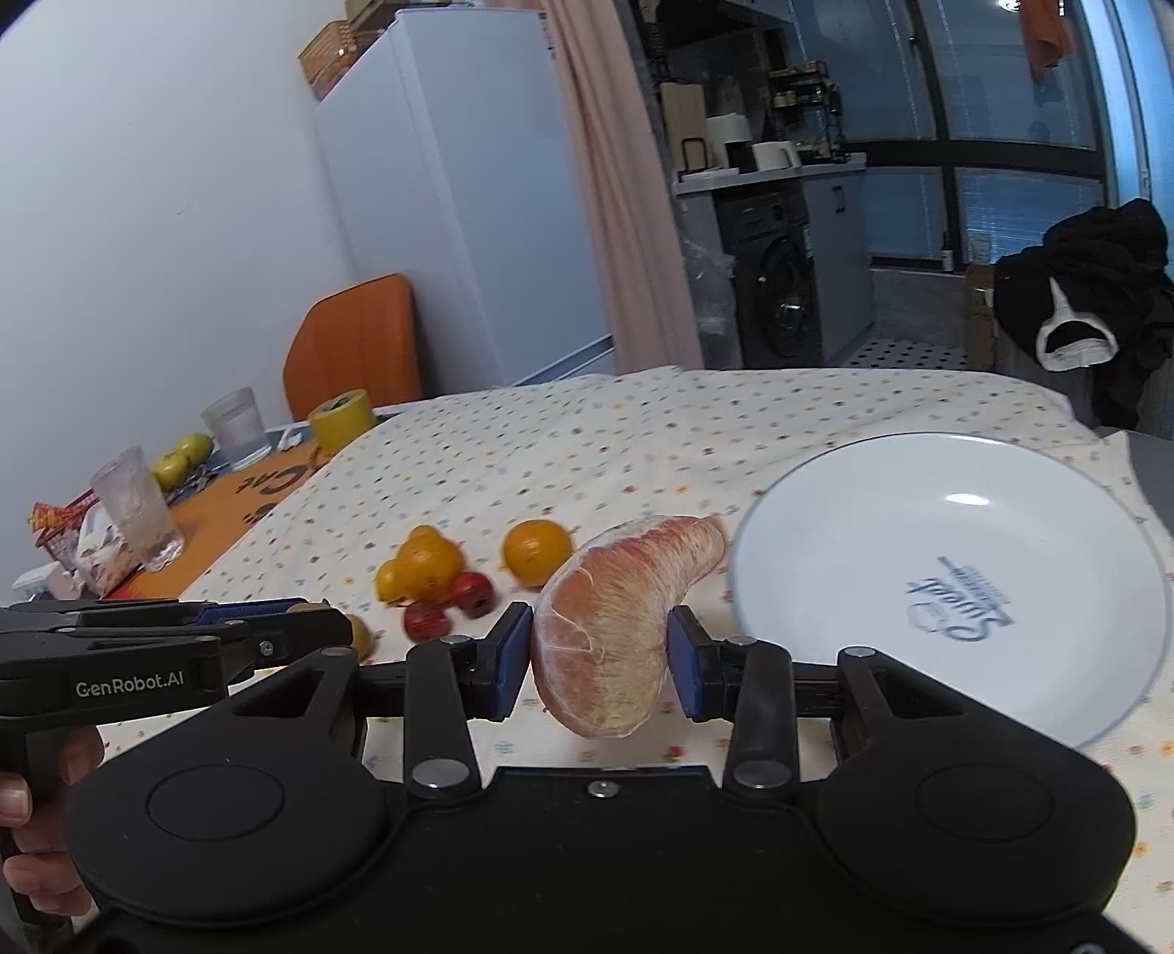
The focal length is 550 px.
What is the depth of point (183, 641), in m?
0.115
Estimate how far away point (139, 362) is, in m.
0.942
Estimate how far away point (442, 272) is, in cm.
104.9
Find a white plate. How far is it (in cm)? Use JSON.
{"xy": [980, 561], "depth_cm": 22.5}
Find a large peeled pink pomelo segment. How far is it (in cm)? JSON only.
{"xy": [596, 657], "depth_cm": 12.5}
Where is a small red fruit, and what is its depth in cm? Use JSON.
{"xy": [475, 594], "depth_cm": 28.6}
